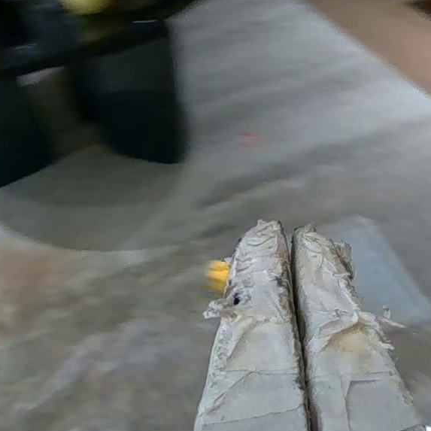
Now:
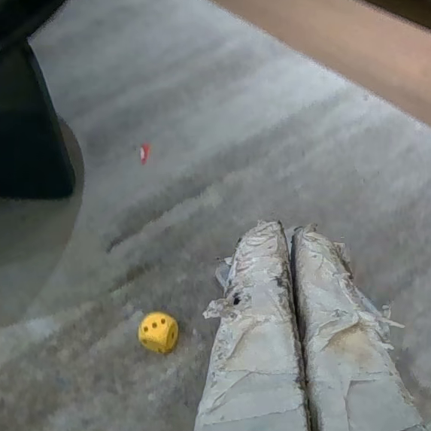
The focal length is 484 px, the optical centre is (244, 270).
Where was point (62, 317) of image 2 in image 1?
[150, 252]
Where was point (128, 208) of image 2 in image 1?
[223, 180]
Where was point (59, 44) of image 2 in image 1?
[197, 45]
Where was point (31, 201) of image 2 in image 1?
[146, 162]
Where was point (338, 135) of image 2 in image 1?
[424, 150]
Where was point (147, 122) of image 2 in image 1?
[256, 115]
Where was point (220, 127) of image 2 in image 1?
[317, 128]
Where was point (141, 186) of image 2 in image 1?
[238, 165]
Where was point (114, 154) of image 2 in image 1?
[222, 136]
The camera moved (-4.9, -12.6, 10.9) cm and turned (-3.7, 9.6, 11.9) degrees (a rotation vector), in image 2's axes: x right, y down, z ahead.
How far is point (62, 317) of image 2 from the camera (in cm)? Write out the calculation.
Same point in image 1: (150, 252)
Lens distortion: small
With the camera's turn undone = (150, 252) rotated by (3.7, -9.6, -11.9) degrees = (57, 249)
Shift in y = 249 - 317 = -68 px
Pixels from centre = 249 - 270 = -21 px
Depth = (focal length * move down - pixels from centre * move ahead) / shift = (484 * (-12.6) - (-21) * 10.9) / (-68) = (-6098.4 - (-228.9)) / (-68) = -5869.5 / (-68) = 86.3 cm
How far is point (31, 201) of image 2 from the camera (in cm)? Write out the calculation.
Same point in image 1: (146, 162)
Lens distortion: small
With the camera's turn undone = (146, 162) rotated by (3.7, -9.6, -11.9) degrees = (30, 155)
Shift in y = 155 - 201 = -46 px
Pixels from centre = 155 - 270 = -115 px
Depth = (focal length * move down - pixels from centre * move ahead) / shift = (484 * (-12.6) - (-115) * 10.9) / (-46) = (-6098.4 - (-1253.5)) / (-46) = -4844.9 / (-46) = 105.3 cm
